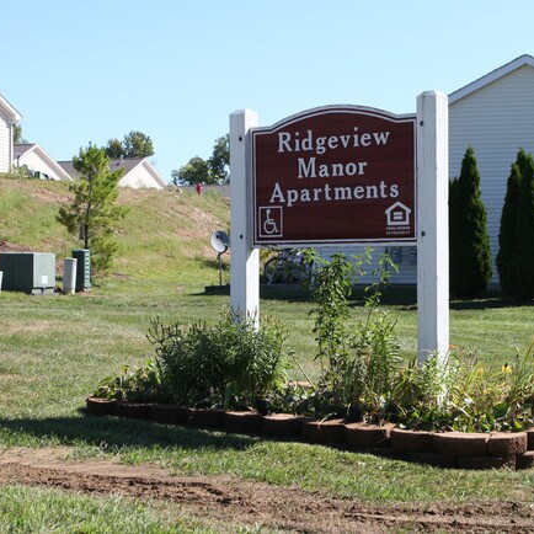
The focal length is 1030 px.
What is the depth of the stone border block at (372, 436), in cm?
725.4
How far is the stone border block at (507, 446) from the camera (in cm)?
687.5
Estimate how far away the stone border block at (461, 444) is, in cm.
687.9
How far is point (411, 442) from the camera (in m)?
7.035
